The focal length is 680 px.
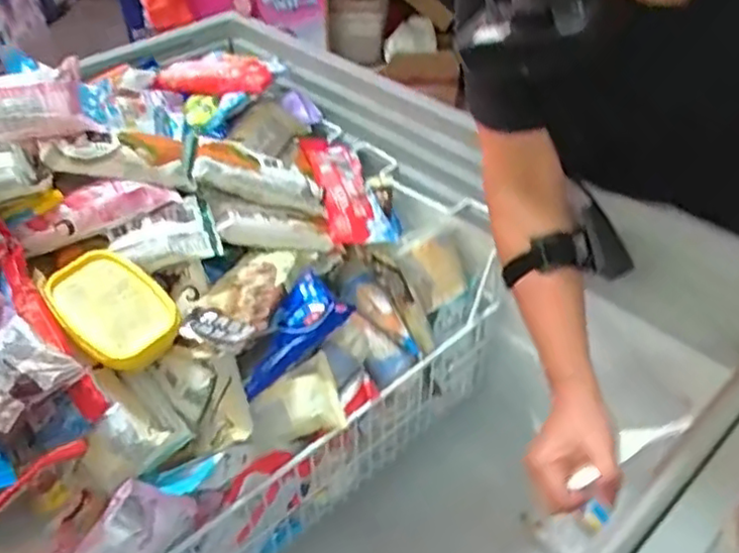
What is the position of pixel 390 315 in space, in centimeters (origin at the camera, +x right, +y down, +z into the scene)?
(2.3, 4.4, 76.7)

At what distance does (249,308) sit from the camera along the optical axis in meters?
0.650

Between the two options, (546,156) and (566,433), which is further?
(546,156)

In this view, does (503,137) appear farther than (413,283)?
No

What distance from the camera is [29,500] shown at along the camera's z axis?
1.639ft

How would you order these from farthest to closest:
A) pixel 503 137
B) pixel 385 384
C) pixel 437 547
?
pixel 437 547
pixel 385 384
pixel 503 137

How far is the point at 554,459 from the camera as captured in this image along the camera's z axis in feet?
1.813

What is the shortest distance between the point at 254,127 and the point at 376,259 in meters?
0.206

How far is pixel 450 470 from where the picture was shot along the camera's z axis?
0.938 m

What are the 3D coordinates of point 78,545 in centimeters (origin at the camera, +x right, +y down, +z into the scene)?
(-23.0, 21.3, 53.6)

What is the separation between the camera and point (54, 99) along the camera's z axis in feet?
2.094

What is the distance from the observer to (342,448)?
2.388ft

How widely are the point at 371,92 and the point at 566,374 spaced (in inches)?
24.95

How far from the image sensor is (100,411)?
1.827 feet

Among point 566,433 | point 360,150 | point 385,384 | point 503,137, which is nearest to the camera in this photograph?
point 566,433

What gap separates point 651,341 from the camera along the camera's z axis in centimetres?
65.5

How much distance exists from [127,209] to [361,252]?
255 mm

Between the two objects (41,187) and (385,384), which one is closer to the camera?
(41,187)

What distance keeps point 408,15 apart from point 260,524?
1.962 m

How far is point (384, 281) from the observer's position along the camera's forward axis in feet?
2.460

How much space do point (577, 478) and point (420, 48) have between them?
1950 millimetres

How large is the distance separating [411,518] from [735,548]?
50.3cm

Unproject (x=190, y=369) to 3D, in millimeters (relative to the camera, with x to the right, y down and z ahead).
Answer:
(-159, 83, 601)
